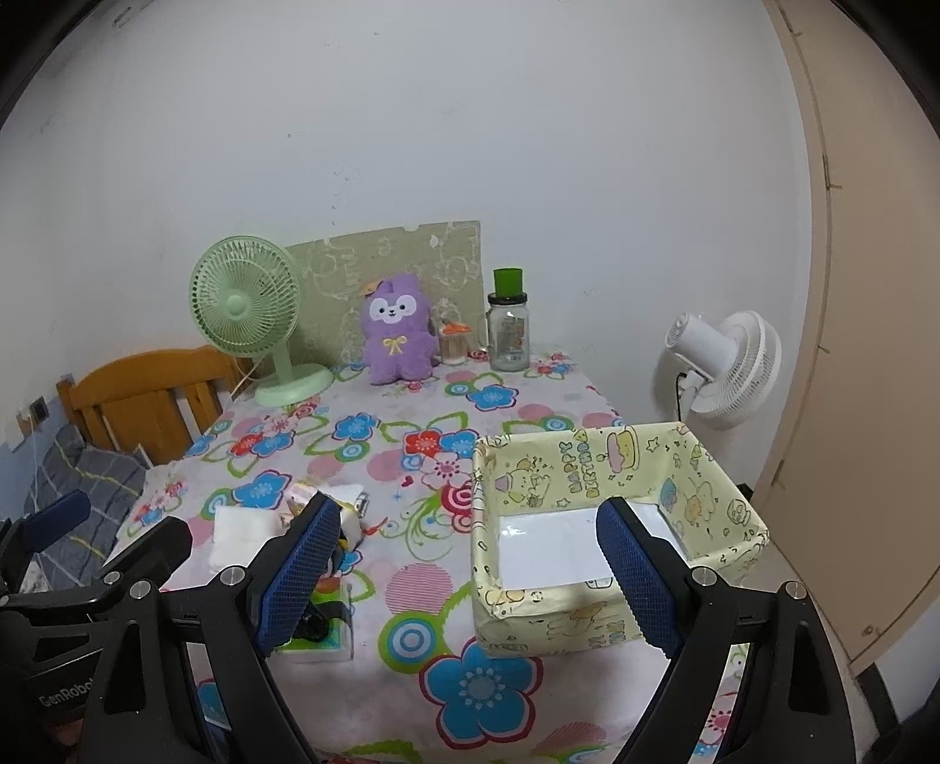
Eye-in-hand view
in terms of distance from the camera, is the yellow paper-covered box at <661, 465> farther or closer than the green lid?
closer
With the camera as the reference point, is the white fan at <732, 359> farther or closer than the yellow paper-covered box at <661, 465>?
farther
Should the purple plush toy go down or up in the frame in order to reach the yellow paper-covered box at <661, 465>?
down
